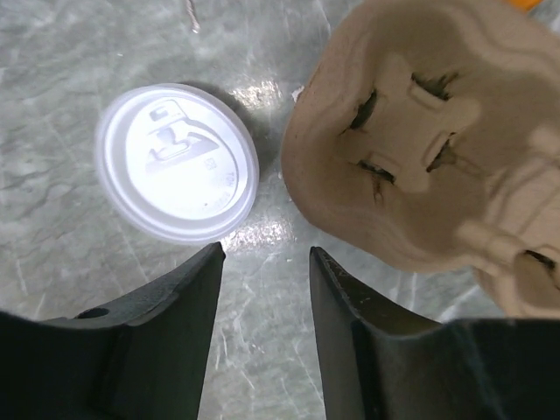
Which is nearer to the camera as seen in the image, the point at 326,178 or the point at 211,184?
the point at 326,178

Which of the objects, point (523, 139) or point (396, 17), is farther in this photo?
point (523, 139)

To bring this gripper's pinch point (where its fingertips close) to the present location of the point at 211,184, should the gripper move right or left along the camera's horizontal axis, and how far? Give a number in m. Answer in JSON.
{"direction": "left", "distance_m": 0.035}

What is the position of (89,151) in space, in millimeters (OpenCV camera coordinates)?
(-119, -38, 214)

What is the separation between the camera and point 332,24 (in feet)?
0.599

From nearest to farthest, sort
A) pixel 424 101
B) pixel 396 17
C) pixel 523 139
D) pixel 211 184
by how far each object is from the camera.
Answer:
1. pixel 396 17
2. pixel 523 139
3. pixel 424 101
4. pixel 211 184

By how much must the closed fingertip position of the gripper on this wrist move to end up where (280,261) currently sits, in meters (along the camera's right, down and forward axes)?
(0.007, 0.016, 0.084)

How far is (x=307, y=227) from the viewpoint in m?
0.224

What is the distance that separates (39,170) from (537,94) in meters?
0.272

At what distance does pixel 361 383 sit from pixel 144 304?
5.3 cm

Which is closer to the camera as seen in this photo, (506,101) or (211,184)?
(506,101)

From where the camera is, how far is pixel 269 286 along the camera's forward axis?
0.241 m

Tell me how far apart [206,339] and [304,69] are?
0.489 feet

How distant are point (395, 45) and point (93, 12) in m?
0.163

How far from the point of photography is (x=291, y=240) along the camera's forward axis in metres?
0.227

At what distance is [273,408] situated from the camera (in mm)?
281

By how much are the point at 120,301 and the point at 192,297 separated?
19 millimetres

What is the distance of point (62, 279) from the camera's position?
249 millimetres

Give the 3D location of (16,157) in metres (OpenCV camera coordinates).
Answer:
(-0.169, -0.036, 0.218)

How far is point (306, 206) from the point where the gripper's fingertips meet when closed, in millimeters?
27

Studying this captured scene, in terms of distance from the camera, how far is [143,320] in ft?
0.225

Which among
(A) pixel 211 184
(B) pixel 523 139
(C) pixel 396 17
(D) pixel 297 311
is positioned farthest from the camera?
(D) pixel 297 311

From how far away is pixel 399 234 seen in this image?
5.93 inches

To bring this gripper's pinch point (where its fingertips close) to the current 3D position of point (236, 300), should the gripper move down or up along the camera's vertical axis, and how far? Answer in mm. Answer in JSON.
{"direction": "down", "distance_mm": 46}

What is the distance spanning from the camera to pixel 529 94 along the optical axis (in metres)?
0.135

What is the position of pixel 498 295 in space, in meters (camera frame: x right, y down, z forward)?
(0.102, 0.039, 0.157)
